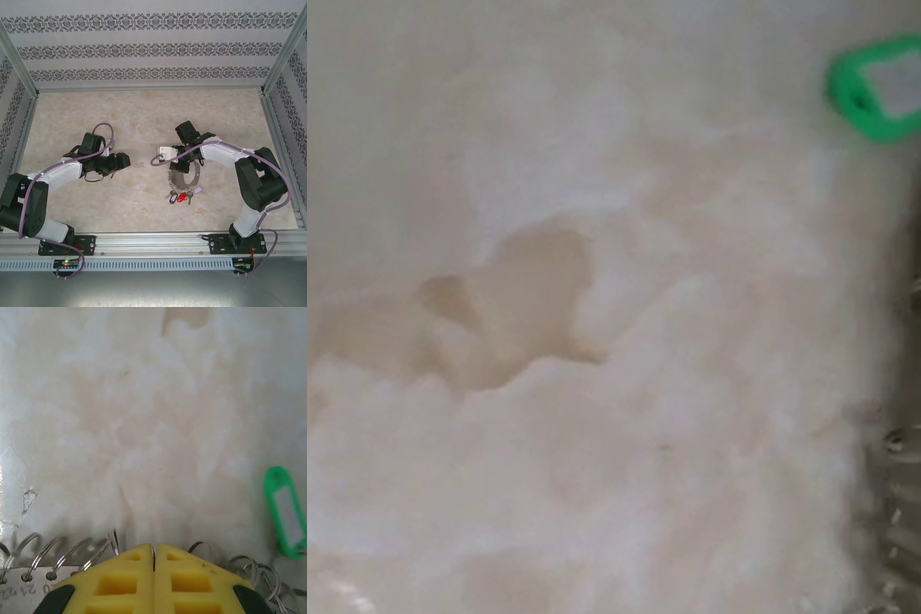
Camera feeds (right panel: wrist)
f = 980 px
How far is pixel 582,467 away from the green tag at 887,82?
12.2 centimeters.

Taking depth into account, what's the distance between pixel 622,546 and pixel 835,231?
9.6 centimeters.

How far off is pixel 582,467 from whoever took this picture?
18.4 centimeters.

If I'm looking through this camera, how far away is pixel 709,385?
21.1 centimeters.

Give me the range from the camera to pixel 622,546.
19.4 centimeters.

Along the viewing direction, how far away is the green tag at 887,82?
24.3 centimeters.

